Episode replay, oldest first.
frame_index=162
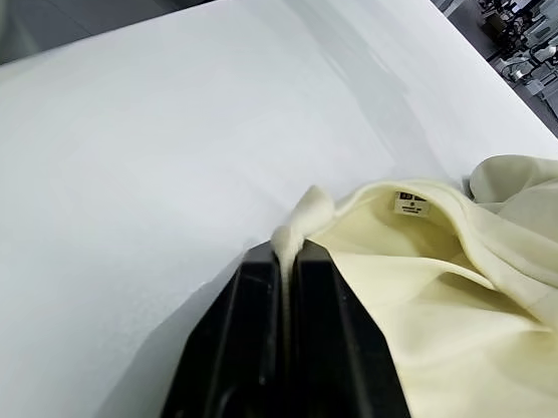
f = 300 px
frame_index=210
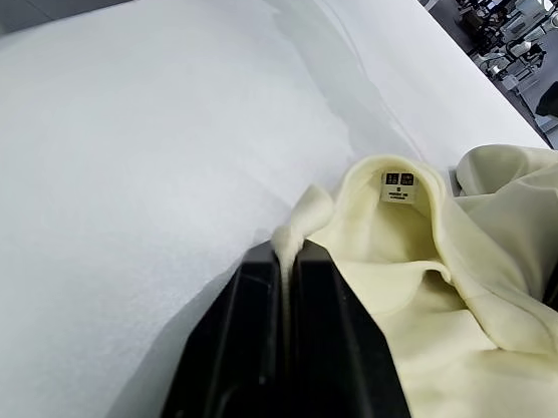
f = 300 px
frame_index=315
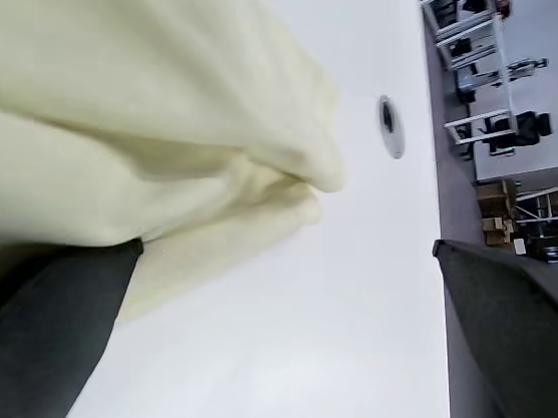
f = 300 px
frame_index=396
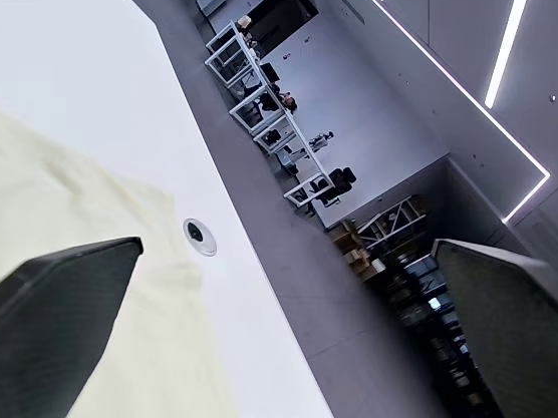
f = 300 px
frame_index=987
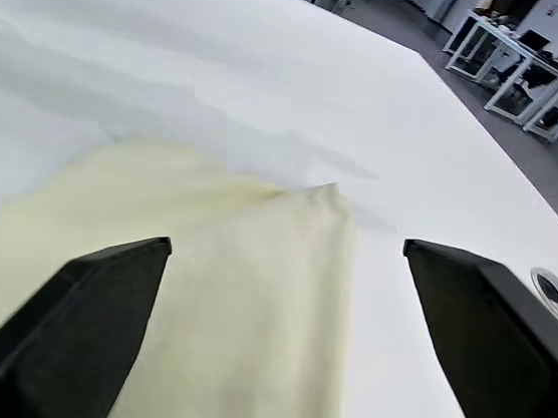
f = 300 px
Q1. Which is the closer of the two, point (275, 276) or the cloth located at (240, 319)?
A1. The cloth located at (240, 319) is nearer the lens.

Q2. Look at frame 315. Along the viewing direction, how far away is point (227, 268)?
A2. It's 5.1 inches away.

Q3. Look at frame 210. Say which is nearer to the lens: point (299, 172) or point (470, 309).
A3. Point (470, 309) is closer.

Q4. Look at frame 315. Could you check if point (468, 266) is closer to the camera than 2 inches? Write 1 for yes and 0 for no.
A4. 0

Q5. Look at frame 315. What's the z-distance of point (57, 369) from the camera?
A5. That's 2.4 inches.

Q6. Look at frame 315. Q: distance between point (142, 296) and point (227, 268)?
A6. Somewhere around 1.5 inches.

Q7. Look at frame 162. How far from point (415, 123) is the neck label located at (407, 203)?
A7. Roughly 6.5 inches in a straight line.

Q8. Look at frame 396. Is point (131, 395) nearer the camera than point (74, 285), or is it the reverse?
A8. Point (74, 285), by the look of it.

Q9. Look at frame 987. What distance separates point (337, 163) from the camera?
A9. It's 11.6 inches away.

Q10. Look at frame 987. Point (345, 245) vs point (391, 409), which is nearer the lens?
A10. Should be point (391, 409).

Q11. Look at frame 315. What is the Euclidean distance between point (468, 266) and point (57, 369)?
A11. Roughly 3.9 inches in a straight line.

